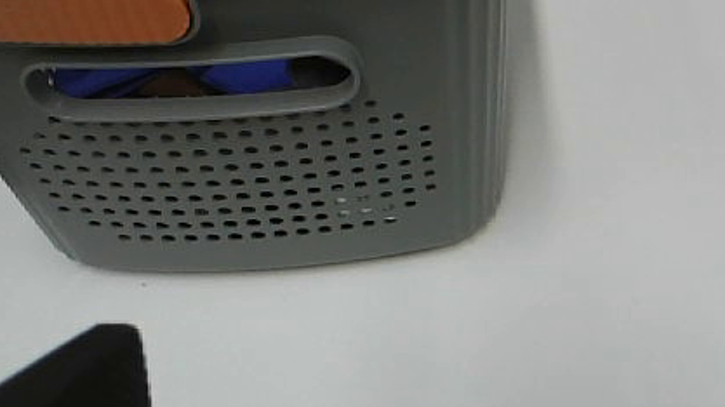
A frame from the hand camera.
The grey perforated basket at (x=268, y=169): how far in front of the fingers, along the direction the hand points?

Roughly 23.7 cm.

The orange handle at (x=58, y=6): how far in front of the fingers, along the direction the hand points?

Roughly 17.8 cm.

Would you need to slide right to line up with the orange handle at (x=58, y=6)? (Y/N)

N.

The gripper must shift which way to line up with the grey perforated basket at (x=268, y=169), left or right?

Left.

